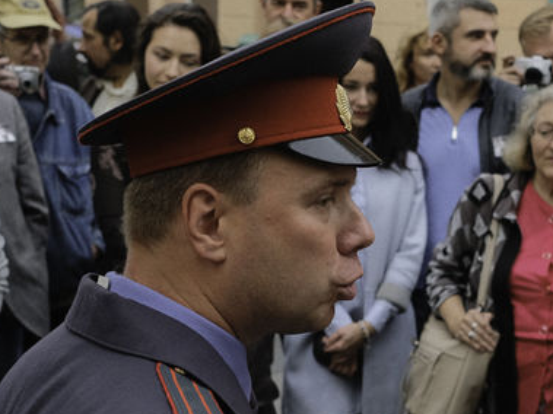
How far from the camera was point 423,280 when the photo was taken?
3887mm

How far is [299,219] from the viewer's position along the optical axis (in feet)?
4.20

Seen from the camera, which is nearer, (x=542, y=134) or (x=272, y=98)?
(x=272, y=98)

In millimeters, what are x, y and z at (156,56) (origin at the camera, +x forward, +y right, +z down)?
(3558, -425, -540)

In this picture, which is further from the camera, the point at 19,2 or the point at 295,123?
the point at 19,2

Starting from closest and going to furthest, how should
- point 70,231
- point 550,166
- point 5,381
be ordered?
1. point 5,381
2. point 550,166
3. point 70,231

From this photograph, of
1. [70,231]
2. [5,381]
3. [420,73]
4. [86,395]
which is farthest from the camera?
[420,73]

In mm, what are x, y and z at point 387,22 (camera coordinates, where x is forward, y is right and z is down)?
(19996, 2276, -3776)

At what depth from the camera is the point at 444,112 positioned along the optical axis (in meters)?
4.13

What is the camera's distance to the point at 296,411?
3.56 metres

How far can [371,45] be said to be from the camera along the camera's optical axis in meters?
3.70

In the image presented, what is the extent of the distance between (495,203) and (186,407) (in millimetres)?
2393

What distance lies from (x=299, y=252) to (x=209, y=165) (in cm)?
16

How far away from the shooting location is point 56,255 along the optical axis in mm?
3951

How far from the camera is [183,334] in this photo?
1274mm

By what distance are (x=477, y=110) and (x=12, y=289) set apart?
6.57 feet

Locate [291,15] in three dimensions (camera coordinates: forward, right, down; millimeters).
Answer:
(4713, 73, -918)

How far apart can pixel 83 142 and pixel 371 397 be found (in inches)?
92.7

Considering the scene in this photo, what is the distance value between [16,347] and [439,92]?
79.2 inches

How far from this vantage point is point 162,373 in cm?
121

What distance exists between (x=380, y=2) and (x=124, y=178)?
17.0 metres

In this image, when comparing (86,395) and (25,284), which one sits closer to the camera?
(86,395)

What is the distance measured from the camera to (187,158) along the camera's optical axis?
128cm
